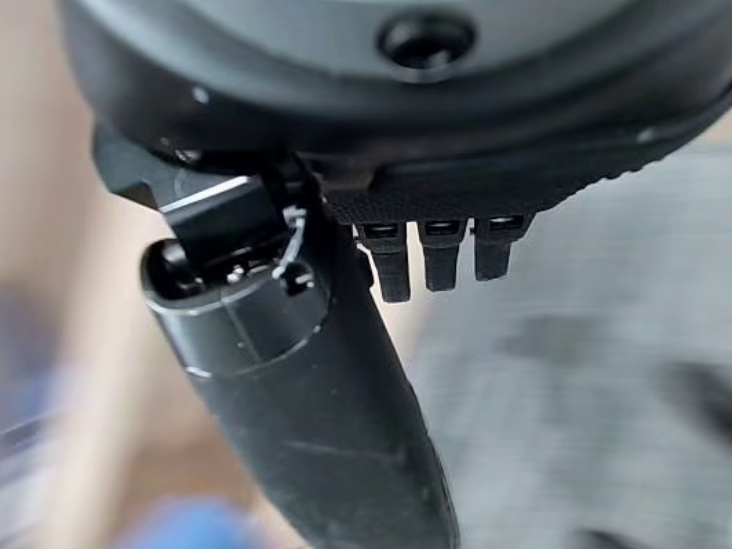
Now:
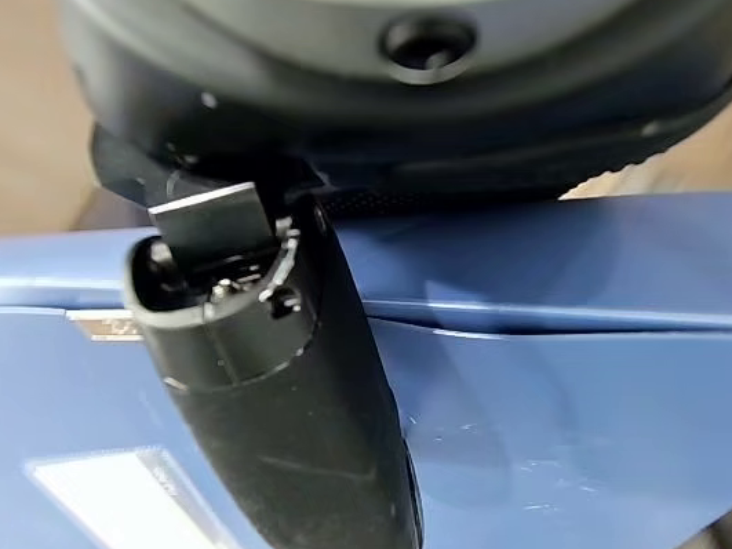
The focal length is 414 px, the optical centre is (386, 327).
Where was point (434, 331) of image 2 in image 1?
moved
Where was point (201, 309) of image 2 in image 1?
moved
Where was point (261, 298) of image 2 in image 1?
moved
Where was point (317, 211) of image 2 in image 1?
on the gripper
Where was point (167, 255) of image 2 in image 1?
on the gripper
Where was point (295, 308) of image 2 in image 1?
moved
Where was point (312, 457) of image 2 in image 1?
moved
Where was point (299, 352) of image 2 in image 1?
moved
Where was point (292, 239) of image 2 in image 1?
moved
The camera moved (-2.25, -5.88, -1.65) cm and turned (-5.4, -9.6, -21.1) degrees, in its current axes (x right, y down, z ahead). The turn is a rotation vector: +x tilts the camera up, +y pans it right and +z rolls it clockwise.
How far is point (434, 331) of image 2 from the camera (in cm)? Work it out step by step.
Same point in image 1: it moved, so can't triangulate
Depth: about 9.0 cm
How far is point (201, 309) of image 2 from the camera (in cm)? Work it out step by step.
Same point in image 1: it moved, so can't triangulate
Depth: about 5.7 cm
